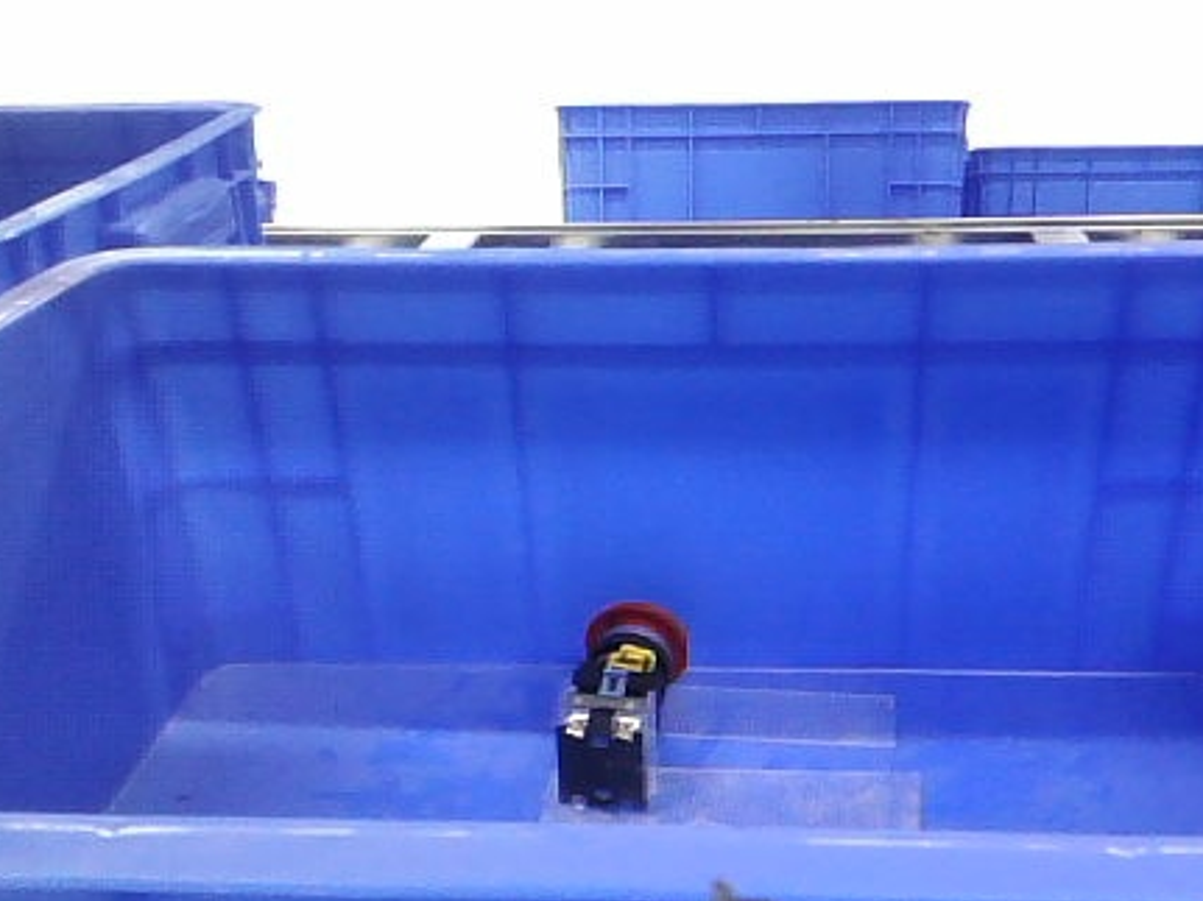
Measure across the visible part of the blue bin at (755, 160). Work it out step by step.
Actual span ≈ 42.0 cm
Edge pixels: (563, 164), (964, 159)
Apparent span = √((964 − 563)² + (164 − 159)²) = 401 px
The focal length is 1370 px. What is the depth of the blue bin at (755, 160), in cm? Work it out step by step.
Depth = focal length × actual span / apparent span = 1370 × 42.0 / 401 = 143.5 cm
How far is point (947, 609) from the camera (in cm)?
50.8
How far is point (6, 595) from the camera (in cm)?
40.1
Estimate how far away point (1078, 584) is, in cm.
50.0
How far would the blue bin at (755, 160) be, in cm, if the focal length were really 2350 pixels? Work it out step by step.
Depth = focal length × actual span / apparent span = 2350 × 42.0 / 401 = 246.1 cm
